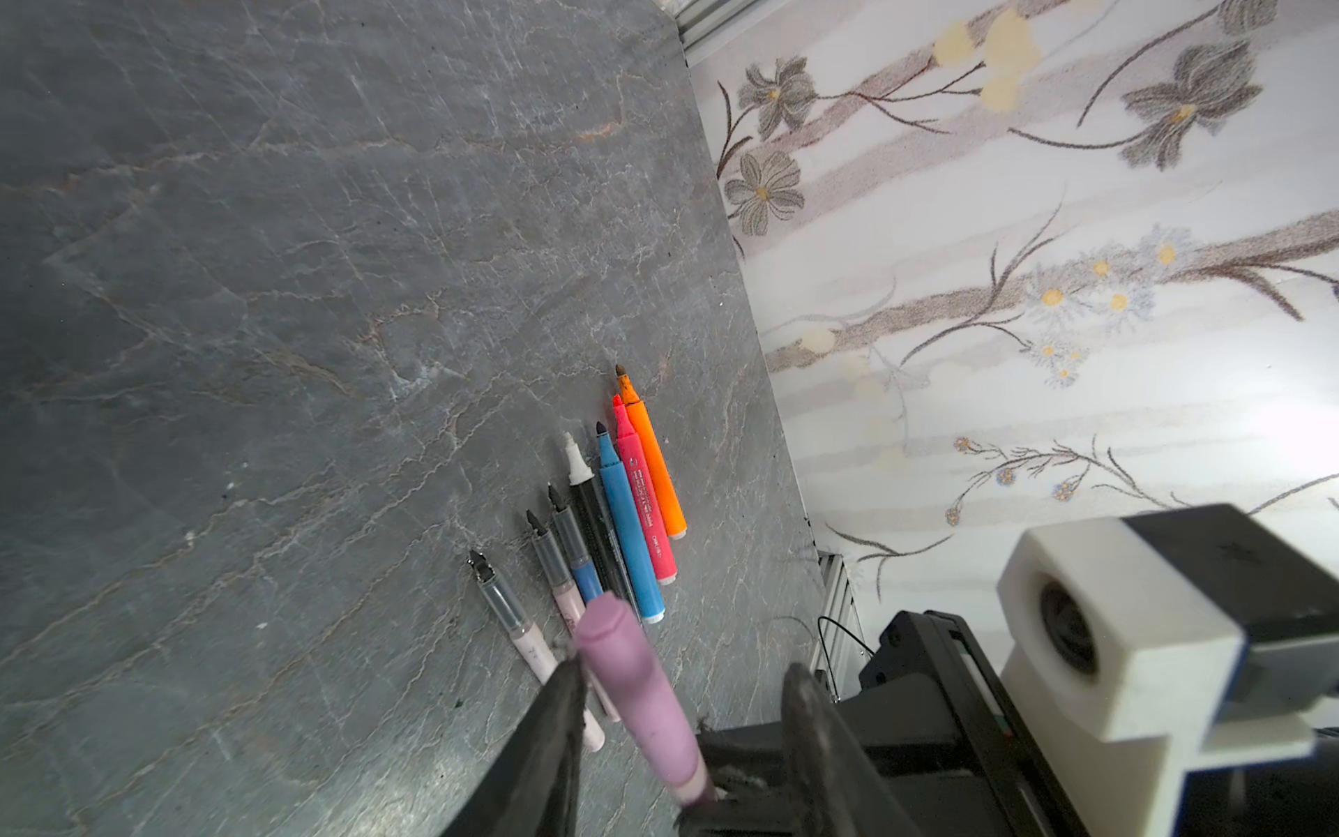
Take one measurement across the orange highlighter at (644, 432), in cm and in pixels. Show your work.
Real span ≈ 11.9 cm
Edge pixels: (622, 366), (680, 538)
Span in the image = √((680 − 622)² + (538 − 366)²) = 182 px
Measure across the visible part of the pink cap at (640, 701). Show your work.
Real span ≈ 1.2 cm
Edge pixels: (620, 712), (671, 686)
Span in the image = √((671 − 620)² + (712 − 686)²) = 57 px
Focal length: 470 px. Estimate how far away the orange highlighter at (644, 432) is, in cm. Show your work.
Distance = focal length × real span / span in the image = 470 × 11.9 / 182 = 30.7 cm
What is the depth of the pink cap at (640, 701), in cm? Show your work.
Distance = focal length × real span / span in the image = 470 × 1.2 / 57 = 9.9 cm
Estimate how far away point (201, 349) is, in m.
0.143
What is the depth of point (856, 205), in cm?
59.3
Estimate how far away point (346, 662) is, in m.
0.160
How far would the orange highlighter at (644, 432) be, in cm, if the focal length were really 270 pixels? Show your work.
Distance = focal length × real span / span in the image = 270 × 11.9 / 182 = 17.7 cm
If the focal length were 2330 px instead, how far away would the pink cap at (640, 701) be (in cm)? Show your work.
Distance = focal length × real span / span in the image = 2330 × 1.2 / 57 = 49.1 cm
